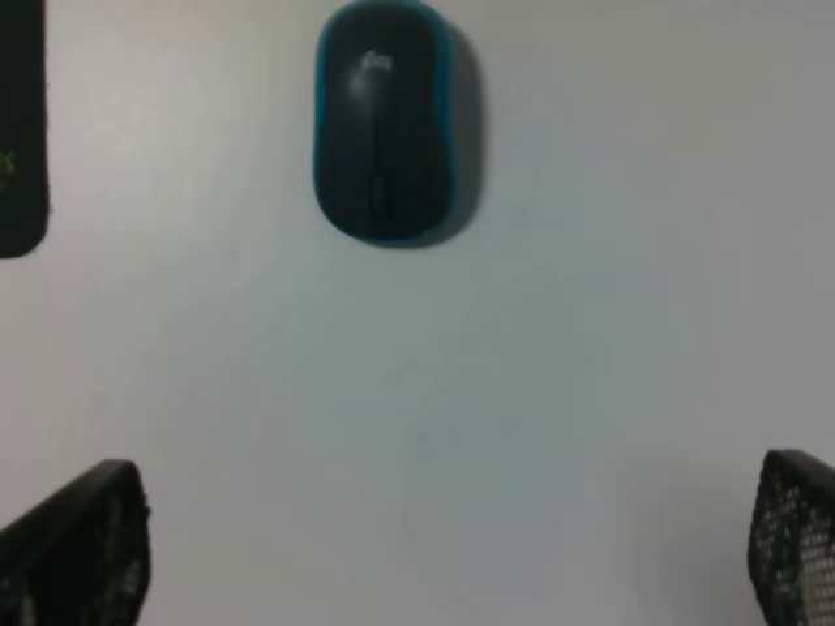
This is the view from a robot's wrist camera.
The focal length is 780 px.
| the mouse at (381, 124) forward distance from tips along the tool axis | 0.199m |
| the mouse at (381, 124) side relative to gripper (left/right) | left |
